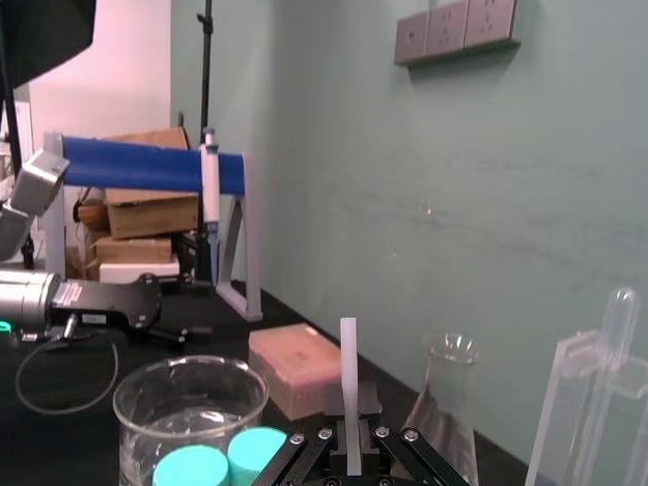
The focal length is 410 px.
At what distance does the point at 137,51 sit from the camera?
7.489 ft

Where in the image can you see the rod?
(349,355)

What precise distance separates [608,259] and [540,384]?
22.7 cm

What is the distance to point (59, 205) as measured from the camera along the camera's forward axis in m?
0.53

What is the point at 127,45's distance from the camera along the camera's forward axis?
2253 millimetres

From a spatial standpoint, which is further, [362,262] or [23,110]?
[23,110]

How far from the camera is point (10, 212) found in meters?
0.32

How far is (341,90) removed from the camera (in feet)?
3.46

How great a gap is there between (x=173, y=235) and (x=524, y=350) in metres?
1.64

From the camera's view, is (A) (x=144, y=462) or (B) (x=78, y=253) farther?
(B) (x=78, y=253)

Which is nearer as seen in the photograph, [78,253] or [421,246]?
[421,246]

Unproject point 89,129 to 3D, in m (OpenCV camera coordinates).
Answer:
(-1.292, -0.629, 2.247)

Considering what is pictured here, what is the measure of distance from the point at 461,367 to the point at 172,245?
184.0 centimetres

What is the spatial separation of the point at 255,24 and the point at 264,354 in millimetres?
1352

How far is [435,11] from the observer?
0.75 m

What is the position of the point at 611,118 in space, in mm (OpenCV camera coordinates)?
(392, -170, 553)

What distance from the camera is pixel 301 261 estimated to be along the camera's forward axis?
49.78 inches

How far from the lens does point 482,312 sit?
0.73 metres
